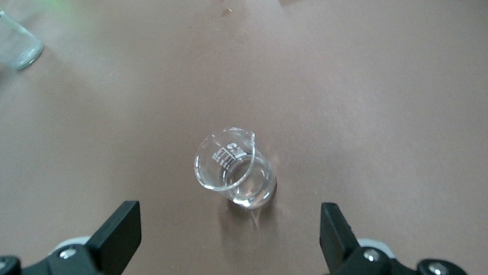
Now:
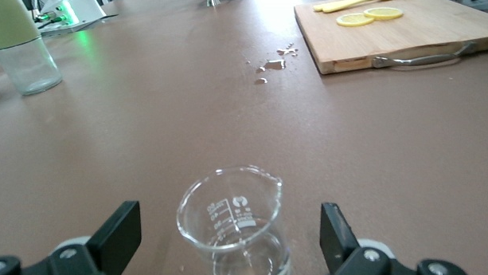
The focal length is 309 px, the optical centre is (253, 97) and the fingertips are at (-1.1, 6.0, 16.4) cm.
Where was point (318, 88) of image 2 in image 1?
[278, 11]
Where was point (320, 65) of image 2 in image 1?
out of view
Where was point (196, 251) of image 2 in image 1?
[214, 192]
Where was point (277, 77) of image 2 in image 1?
[240, 4]
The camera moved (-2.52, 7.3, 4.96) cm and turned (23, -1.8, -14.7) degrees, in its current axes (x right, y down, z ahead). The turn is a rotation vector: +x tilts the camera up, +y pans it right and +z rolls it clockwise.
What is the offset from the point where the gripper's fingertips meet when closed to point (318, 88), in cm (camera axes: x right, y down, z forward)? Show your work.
Match in image 1: (278, 11)
Lens distortion: small
Without the rotation = (278, 11) rotated by (-23, 1.8, 14.7) degrees = (292, 146)
Shift in y = 146 - 88 = 58 px
Pixels from centre = 146 - 97 = 49 px
Depth = (focal length * move down - pixels from centre * move ahead) / shift = (309 * 7.3 - 49 * 4.96) / 58 = (2255.7 - 243.04) / 58 = 2012.66 / 58 = 34.7 cm
Right of the camera = (x - centre x) * depth / focal length = (318 - 253) * 34.7 / 309 = 7.3 cm
Down from the camera = (y - centre y) * depth / focal length = (88 - 97) * 34.7 / 309 = -1.0 cm
Offset = (right, down, depth) - fingertips = (7.3, -1.0, 34.7) - (-1.1, 6.0, 16.4) = (8.4, -7.0, 18.3) cm
Between the fingers? no
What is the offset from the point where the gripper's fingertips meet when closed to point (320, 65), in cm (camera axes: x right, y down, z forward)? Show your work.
Match in image 1: out of view, so can't triangulate
Depth by eye ~ 37.3 cm
Right of the camera = (x - centre x) * depth / focal length = (320 - 253) * 37.3 / 309 = 8.1 cm
Down from the camera = (y - centre y) * depth / focal length = (65 - 97) * 37.3 / 309 = -3.9 cm
Offset = (right, down, depth) - fingertips = (8.1, -3.9, 37.3) - (-1.1, 6.0, 16.4) = (9.2, -9.9, 20.9) cm
Between the fingers? no
